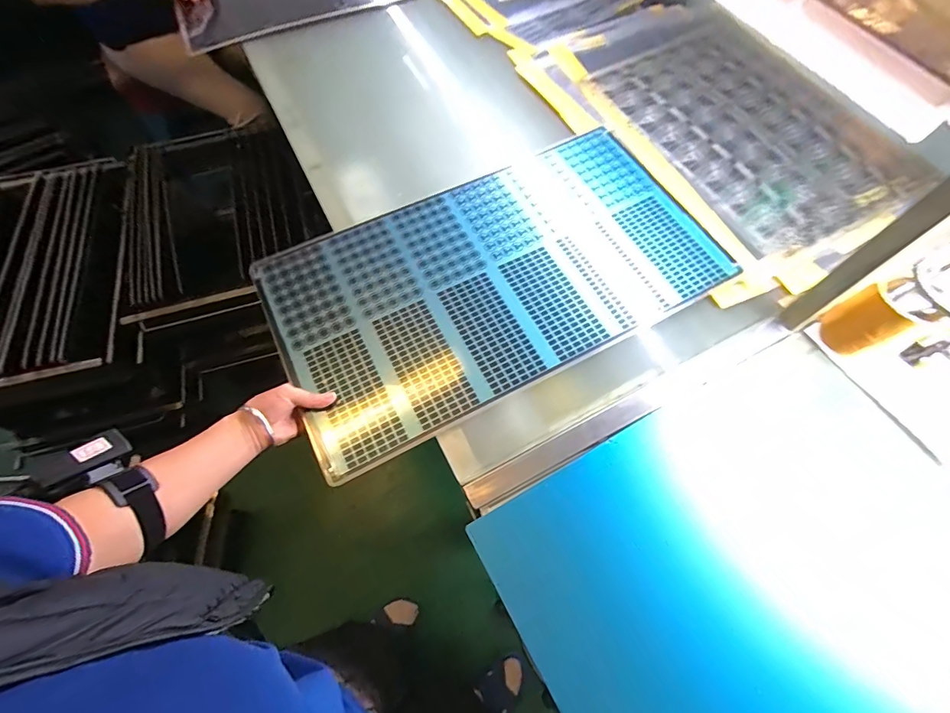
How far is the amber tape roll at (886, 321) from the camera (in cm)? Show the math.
Edges: (819, 336), (927, 296)
Actual size ≈ 14.4 cm
Size in pixels = √((927 − 819)² + (336 − 296)²) = 115 px
Focal length ≈ 430 px
Distance = focal length × actual size ÷ size in pixels = 430 × 14.4 ÷ 115 = 53.8 cm
